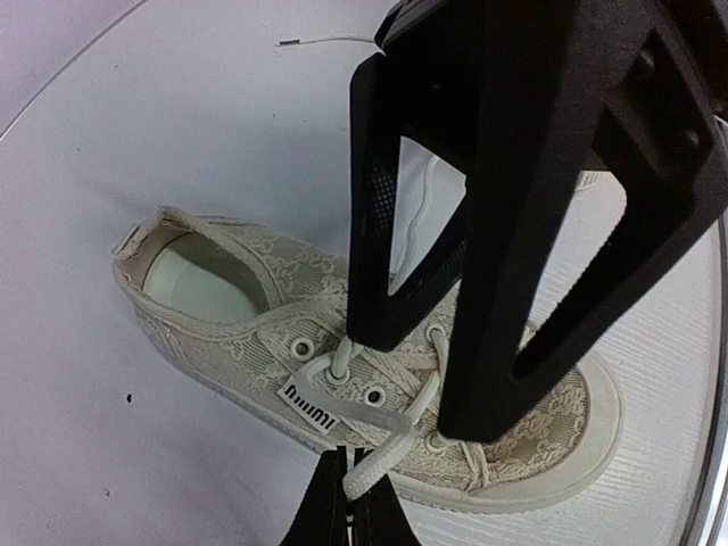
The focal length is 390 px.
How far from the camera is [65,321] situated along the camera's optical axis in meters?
0.210

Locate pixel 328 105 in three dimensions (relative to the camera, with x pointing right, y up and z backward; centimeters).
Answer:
(-2.0, 12.2, -27.7)

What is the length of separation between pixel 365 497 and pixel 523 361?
4.2 cm

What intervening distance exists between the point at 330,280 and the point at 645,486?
219 mm

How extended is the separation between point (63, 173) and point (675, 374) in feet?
1.611

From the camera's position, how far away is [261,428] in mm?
184

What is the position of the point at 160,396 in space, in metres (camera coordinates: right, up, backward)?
(-0.108, -0.073, -0.191)

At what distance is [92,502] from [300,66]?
35.5cm

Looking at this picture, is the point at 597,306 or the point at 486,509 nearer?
the point at 597,306

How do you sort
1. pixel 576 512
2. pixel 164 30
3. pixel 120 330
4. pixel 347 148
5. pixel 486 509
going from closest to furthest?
pixel 486 509, pixel 576 512, pixel 120 330, pixel 347 148, pixel 164 30

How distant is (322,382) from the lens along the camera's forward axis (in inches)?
5.36

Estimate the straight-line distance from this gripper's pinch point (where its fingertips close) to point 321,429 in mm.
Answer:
43

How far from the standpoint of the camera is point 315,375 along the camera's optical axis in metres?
0.136

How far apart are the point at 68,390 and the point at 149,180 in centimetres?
15.8

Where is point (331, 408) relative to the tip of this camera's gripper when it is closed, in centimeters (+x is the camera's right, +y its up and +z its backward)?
(-0.8, 0.0, -4.0)

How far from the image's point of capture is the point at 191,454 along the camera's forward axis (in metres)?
0.178

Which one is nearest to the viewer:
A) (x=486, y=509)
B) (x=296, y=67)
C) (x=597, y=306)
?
(x=597, y=306)

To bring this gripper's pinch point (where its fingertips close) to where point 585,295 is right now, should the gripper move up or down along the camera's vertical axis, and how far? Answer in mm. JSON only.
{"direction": "up", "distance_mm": 46}

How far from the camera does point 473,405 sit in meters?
0.061

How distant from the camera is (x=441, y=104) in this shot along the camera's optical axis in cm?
10.1

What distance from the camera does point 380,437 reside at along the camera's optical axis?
13.8 centimetres

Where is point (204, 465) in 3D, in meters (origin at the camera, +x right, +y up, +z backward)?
(-0.079, -0.105, -0.175)

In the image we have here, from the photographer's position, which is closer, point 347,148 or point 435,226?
point 435,226

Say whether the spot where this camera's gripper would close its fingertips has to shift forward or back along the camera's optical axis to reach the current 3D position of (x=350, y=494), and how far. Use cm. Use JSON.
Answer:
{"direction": "back", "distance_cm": 2.1}

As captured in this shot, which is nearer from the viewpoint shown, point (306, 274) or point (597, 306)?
point (597, 306)

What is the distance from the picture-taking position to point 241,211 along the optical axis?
0.239 m

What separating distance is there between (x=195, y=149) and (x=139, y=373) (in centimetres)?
16.4
